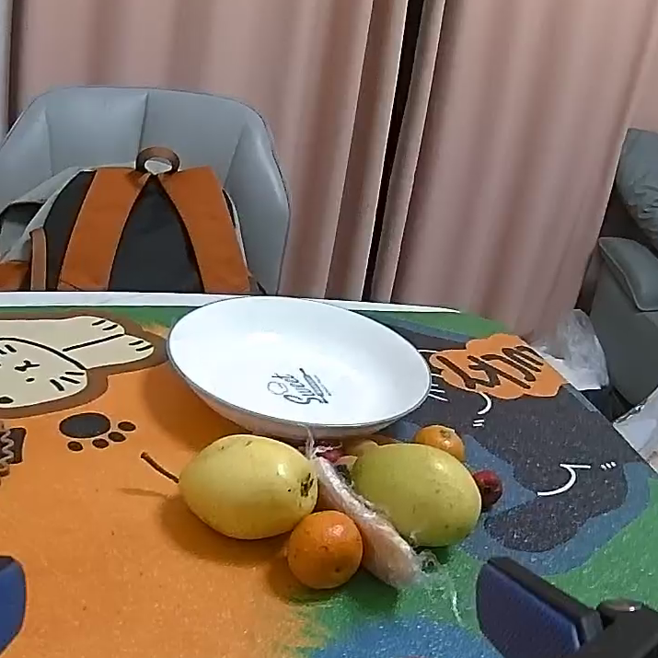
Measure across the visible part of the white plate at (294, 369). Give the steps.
Physical size ≈ 19.9 cm
Edges: (168, 354), (429, 385)
Size in pixels = √((429 - 168)² + (385 - 354)²) = 263 px
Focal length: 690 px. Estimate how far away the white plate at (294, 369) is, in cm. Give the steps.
Depth = focal length × physical size / size in pixels = 690 × 19.9 / 263 = 52.2 cm
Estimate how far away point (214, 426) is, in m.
0.50
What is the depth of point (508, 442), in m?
0.53
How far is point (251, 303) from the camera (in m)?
0.59
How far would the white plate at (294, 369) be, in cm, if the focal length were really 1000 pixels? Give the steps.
Depth = focal length × physical size / size in pixels = 1000 × 19.9 / 263 = 75.7 cm
